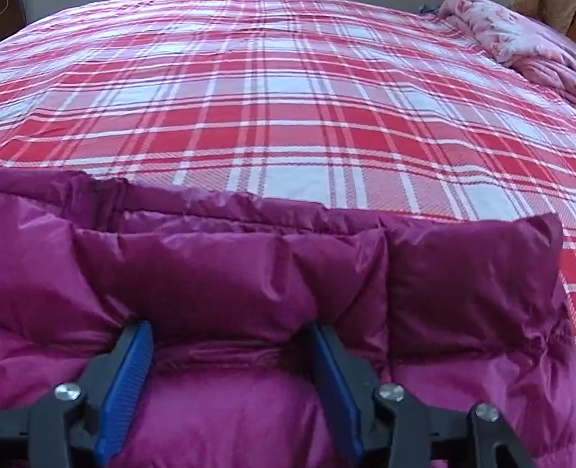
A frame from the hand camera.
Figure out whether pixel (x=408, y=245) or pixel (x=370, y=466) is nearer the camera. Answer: pixel (x=370, y=466)
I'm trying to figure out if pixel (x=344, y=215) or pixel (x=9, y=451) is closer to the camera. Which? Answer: pixel (x=9, y=451)
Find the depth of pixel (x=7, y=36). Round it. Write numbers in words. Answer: fifty-five inches
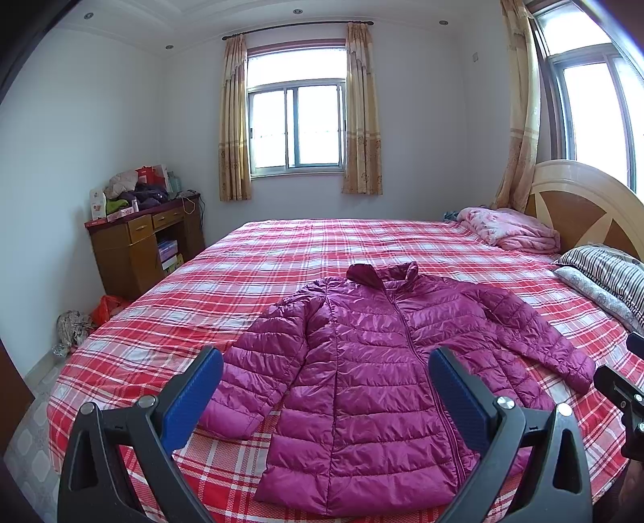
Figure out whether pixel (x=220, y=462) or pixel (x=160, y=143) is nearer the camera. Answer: pixel (x=220, y=462)
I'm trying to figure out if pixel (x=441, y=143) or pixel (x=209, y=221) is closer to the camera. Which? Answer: pixel (x=441, y=143)
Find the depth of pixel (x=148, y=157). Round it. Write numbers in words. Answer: seventy-six inches
